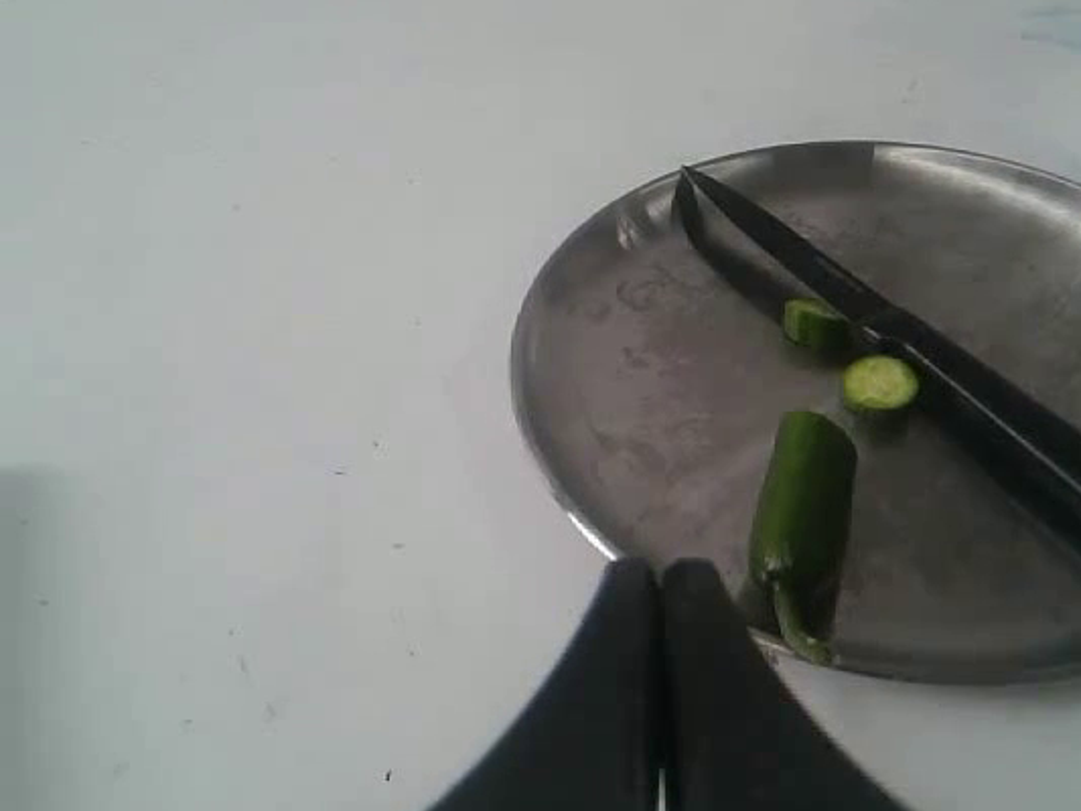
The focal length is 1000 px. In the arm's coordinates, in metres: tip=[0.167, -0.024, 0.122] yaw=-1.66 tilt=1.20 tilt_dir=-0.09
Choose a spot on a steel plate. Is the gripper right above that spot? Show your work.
Steel plate: pixel (650, 374)
Spot straight below the gripper: below the image
Offset right in the image ≈ 0.002 m
Offset up in the image ≈ 0.185 m
Image right, in the arm's axes = (cos(yaw), sin(yaw)) = (cos(-1.66), sin(-1.66)) = (-0.089, -0.996)
Image up, in the arm's axes = (-sin(yaw), cos(yaw)) = (0.996, -0.089)
Move = offset right · image right + offset up · image up = 0.002 · (-0.089, -0.996) + 0.185 · (0.996, -0.089) = (0.184, -0.018) m
Target = tip + move = (0.167, -0.024) + (0.184, -0.018) = (0.351, -0.042) m
Distance to move = √(0.184² + (-0.018)²) = 0.185 m
Lined up (within 0.02 m)? 0.185 ≥ 0.02, so no
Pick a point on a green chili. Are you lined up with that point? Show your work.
Green chili: pixel (806, 499)
Spot straight below the gripper: below the image
Offset right in the image ≈ 0.044 m
Offset up in the image ≈ 0.114 m
Image right, in the arm's axes = (cos(yaw), sin(yaw)) = (cos(-1.66), sin(-1.66)) = (-0.089, -0.996)
Image up, in the arm's axes = (-sin(yaw), cos(yaw)) = (0.996, -0.089)
Move = offset right · image right + offset up · image up = 0.044 · (-0.089, -0.996) + 0.114 · (0.996, -0.089) = (0.110, -0.054) m
Target = tip + move = (0.167, -0.024) + (0.110, -0.054) = (0.277, -0.078) m
Distance to move = √(0.110² + (-0.054)²) = 0.123 m
Lined up (within 0.02 m)? 0.123 ≥ 0.02, so no
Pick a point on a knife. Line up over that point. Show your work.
Knife: pixel (933, 374)
Spot straight below the gripper: below the image
Offset right in the image ≈ 0.094 m
Offset up in the image ≈ 0.175 m
Image right, in the arm's axes = (cos(yaw), sin(yaw)) = (cos(-1.66), sin(-1.66)) = (-0.089, -0.996)
Image up, in the arm's axes = (-sin(yaw), cos(yaw)) = (0.996, -0.089)
Move = offset right · image right + offset up · image up = 0.094 · (-0.089, -0.996) + 0.175 · (0.996, -0.089) = (0.166, -0.109) m
Target = tip + move = (0.167, -0.024) + (0.166, -0.109) = (0.333, -0.133) m
Distance to move = √(0.166² + (-0.109)²) = 0.199 m
Lined up to begin with (within 0.02 m)? 0.199 ≥ 0.02, so no
